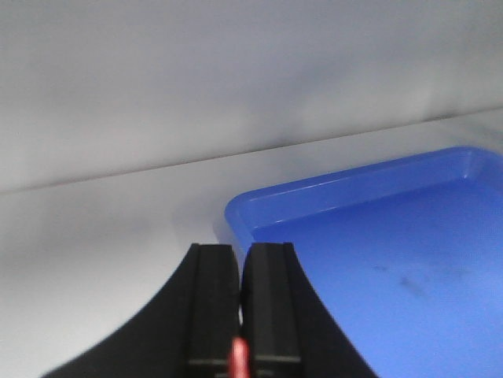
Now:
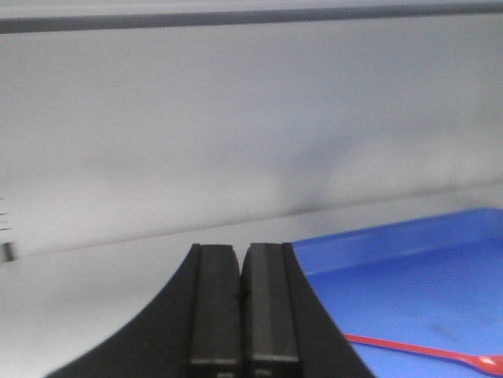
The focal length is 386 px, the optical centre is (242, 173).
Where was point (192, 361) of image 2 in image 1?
on the gripper
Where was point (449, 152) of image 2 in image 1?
[433, 80]
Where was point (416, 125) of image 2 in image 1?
[402, 50]
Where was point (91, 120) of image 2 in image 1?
[23, 43]
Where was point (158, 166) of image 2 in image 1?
[110, 98]
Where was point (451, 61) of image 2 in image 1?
out of view
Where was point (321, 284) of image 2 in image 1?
[290, 233]
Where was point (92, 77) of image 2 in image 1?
out of view
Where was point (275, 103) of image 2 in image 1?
[246, 23]
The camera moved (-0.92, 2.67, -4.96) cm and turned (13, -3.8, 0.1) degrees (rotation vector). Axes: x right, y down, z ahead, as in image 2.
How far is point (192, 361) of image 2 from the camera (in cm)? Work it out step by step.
In image 1: it moves with the camera, so can't triangulate
Depth by eye ≈ 6.9 cm
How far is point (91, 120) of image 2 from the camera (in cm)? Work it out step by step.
In image 1: (23, 43)
Lens distortion: small
With the camera's turn undone = (23, 43) rotated by (-13, 3.8, -0.1) degrees = (65, 138)
Parallax in x = 65 − 91 = -26 px
Pixels from centre = 65 − 242 = -177 px
Depth = (focal length × move right − pixels from centre × move ahead) ÷ parallax = (386 × (-0.92) − (-177) × (-4.96)) ÷ (-26) = (-355.12 − 877.92) ÷ (-26) = -1233.04 ÷ (-26) = 47.4 cm
